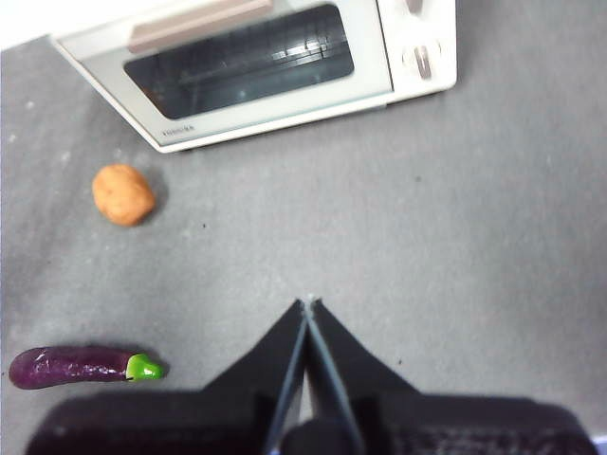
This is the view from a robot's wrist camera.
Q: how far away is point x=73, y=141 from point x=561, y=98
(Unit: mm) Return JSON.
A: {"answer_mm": 641}
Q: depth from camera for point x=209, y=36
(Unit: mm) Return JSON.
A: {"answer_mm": 401}
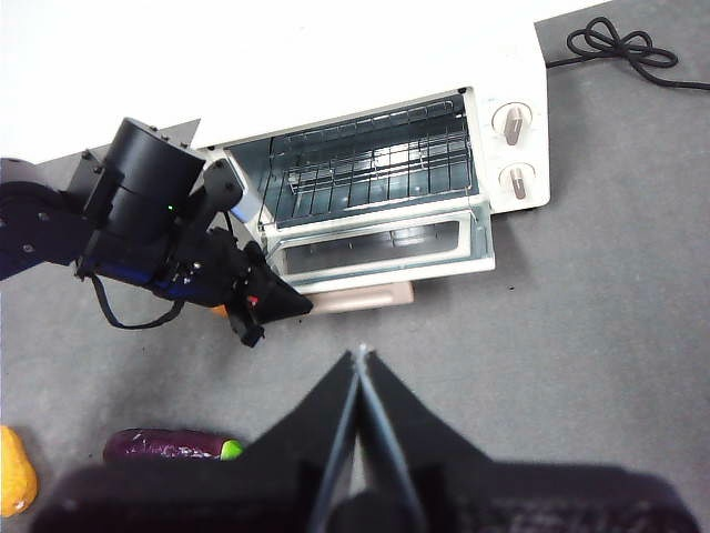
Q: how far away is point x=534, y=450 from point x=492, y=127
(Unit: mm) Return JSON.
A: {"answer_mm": 299}
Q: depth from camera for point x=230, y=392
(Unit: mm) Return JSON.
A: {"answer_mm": 564}
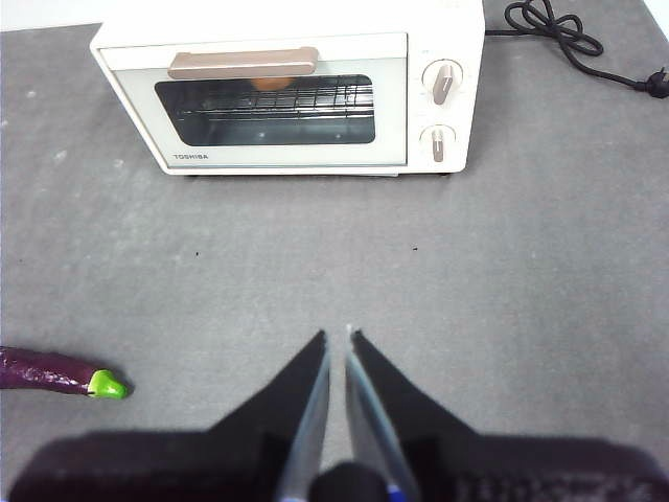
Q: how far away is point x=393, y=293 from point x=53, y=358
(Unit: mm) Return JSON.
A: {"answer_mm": 334}
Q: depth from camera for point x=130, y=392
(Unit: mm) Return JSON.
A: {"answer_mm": 454}
